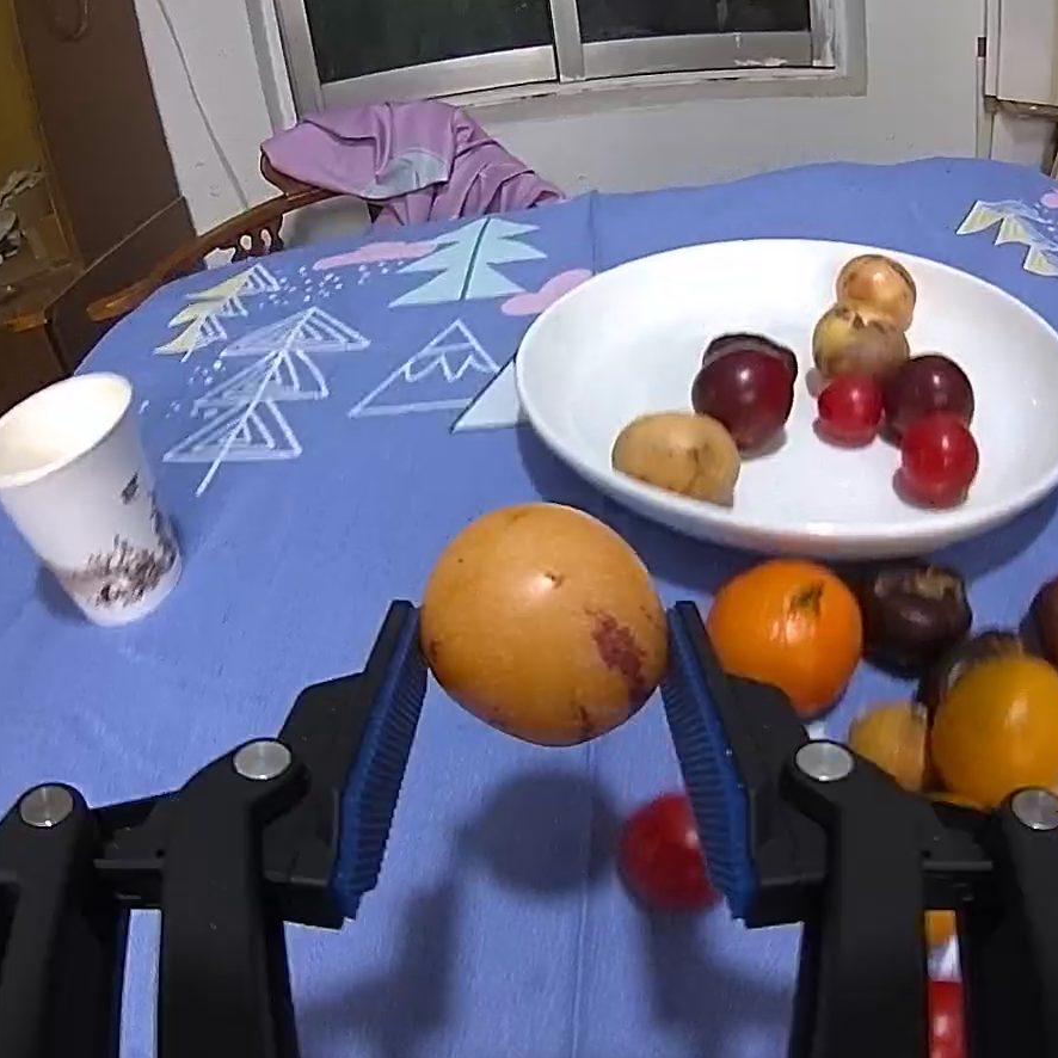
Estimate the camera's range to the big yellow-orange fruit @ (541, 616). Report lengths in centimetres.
10.3 cm.
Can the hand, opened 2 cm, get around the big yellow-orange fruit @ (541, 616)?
No.
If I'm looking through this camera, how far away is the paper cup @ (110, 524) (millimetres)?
240 mm.
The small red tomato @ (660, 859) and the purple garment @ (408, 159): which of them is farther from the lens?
The purple garment.
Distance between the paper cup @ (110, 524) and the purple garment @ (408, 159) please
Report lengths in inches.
36.1 in.
